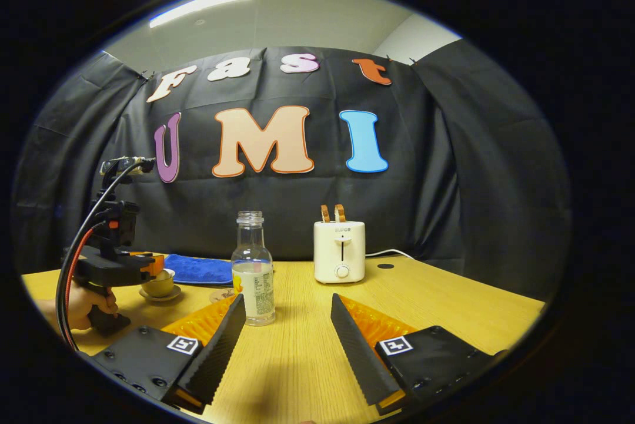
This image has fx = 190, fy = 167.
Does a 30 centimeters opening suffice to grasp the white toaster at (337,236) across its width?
Yes.

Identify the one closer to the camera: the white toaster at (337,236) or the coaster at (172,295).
The coaster.

